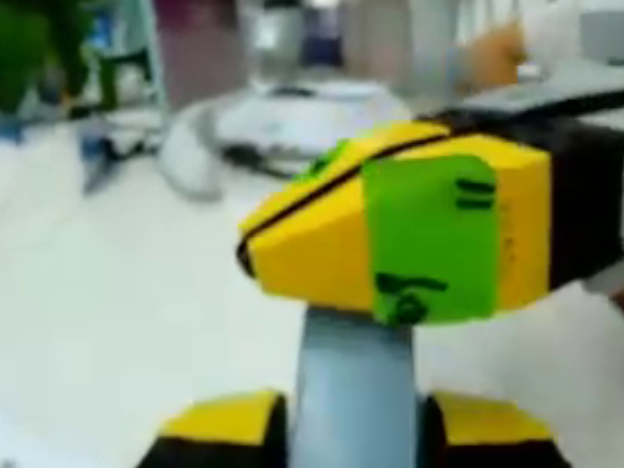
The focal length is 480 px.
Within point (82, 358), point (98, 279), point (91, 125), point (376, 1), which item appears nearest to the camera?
point (82, 358)

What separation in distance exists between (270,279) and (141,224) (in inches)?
9.40

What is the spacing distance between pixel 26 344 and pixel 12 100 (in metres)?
0.27

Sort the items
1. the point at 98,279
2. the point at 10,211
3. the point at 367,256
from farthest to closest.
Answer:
1. the point at 10,211
2. the point at 98,279
3. the point at 367,256

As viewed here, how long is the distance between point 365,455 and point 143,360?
0.12 m

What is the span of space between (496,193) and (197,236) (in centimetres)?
23.0

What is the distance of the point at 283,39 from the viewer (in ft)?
19.81

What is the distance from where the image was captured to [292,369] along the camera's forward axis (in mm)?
160

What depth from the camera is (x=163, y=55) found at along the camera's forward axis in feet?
1.41

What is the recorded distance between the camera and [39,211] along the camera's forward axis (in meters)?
0.32

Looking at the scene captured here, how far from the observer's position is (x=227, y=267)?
23.6 cm

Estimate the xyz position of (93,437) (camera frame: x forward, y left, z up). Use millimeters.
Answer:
(126, 67, -62)

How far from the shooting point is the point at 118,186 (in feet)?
1.24

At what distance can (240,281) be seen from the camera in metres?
0.22

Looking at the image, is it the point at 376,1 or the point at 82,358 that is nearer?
the point at 82,358

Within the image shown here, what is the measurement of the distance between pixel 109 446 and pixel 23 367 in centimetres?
5.9

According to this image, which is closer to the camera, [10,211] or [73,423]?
[73,423]

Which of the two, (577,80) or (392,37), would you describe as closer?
(577,80)

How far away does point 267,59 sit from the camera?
613.0 centimetres

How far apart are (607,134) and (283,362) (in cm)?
12.8

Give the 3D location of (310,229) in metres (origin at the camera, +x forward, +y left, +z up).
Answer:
(0.074, 0.000, 0.001)

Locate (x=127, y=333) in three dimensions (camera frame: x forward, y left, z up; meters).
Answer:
(0.180, 0.074, -0.041)

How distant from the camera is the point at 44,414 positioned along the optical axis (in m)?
0.13
